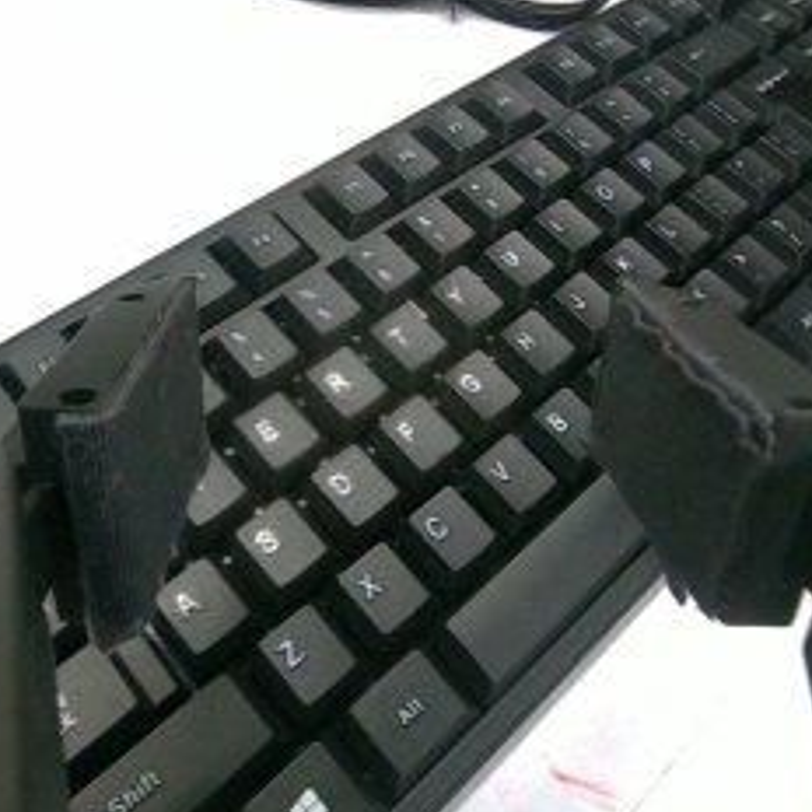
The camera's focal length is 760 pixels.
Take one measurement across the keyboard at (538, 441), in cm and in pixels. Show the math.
Real size ≈ 13.3 cm
Endpoints: (368, 140), (633, 610)
Apparent size = √((633 - 368)² + (610 - 140)²) = 540 px
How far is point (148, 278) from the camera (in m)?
0.173
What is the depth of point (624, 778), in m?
0.151
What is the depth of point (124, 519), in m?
0.082
